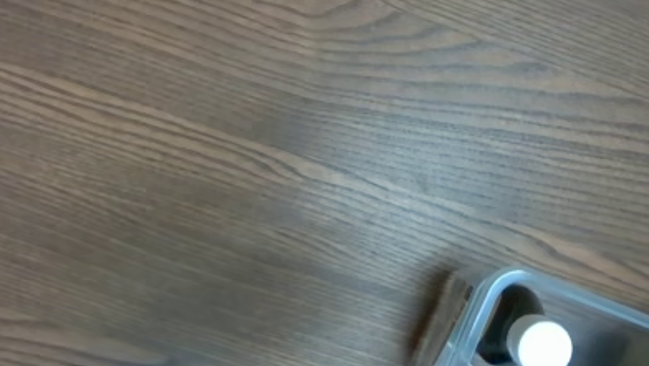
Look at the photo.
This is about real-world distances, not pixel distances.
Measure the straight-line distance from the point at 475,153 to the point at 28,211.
31.2 centimeters
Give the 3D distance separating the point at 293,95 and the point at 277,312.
15.3 centimeters
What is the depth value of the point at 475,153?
38.7 centimeters
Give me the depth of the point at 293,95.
38.3 centimeters
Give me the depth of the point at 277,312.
37.9 centimeters
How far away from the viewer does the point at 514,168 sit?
38.8 centimeters
